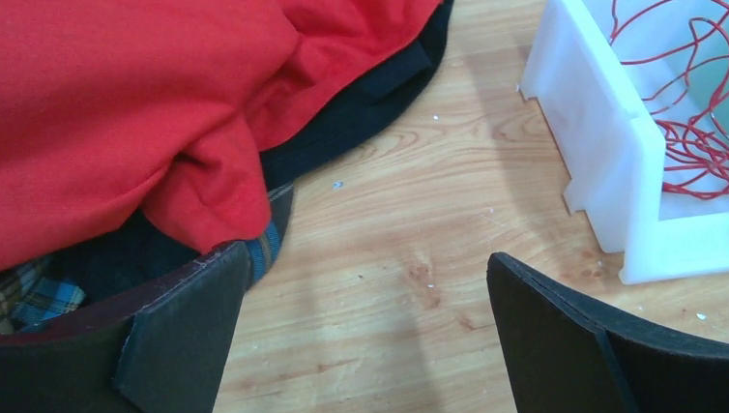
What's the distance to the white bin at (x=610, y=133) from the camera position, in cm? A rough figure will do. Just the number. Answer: 19
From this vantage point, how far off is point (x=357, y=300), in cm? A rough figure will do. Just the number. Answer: 22
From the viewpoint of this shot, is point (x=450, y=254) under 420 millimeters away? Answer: Yes
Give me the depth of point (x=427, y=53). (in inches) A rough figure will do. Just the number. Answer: 11
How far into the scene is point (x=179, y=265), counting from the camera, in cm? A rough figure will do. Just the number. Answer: 19
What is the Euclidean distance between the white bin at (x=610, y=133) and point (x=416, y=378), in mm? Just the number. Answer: 148
